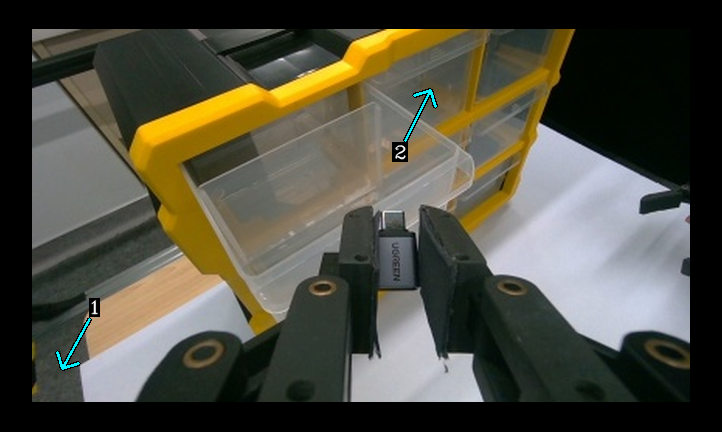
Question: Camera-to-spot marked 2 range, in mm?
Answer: 267 mm

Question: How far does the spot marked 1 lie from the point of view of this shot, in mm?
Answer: 1034 mm

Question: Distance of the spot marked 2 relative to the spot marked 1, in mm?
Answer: 1369 mm

